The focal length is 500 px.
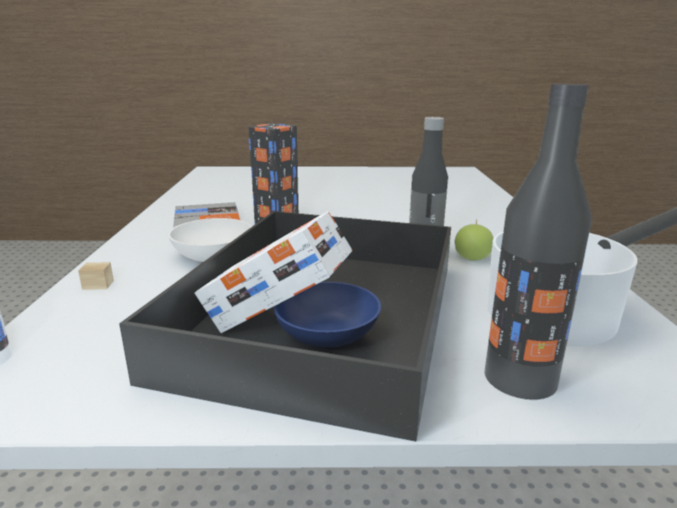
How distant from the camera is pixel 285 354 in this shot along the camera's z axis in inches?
17.81

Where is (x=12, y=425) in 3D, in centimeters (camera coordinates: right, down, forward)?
(-30.6, 16.1, 46.6)

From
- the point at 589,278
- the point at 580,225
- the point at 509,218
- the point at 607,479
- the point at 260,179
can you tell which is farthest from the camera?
the point at 607,479

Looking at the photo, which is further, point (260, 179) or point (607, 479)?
point (607, 479)

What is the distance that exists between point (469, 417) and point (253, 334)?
0.274m

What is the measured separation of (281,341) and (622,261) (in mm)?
450

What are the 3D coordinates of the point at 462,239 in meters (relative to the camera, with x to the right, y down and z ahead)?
(0.205, -0.024, 0.822)

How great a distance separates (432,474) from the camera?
142.5 cm

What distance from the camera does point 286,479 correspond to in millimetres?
1405

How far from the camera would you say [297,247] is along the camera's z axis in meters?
0.538

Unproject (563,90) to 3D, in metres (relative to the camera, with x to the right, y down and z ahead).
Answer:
(0.189, -0.138, 0.418)

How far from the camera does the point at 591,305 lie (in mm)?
575

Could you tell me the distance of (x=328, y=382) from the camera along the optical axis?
1.478ft

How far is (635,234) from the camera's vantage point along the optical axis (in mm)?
680

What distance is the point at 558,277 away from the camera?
1.487ft

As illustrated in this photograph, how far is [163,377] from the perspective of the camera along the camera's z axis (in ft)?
1.654

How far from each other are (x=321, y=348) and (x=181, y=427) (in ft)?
0.598

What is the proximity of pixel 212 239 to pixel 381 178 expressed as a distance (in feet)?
2.113

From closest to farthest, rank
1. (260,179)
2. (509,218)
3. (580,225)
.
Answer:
1. (580,225)
2. (509,218)
3. (260,179)

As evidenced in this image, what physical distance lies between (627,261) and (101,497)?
1396 mm

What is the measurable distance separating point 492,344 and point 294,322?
0.239m

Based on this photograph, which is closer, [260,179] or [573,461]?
[573,461]
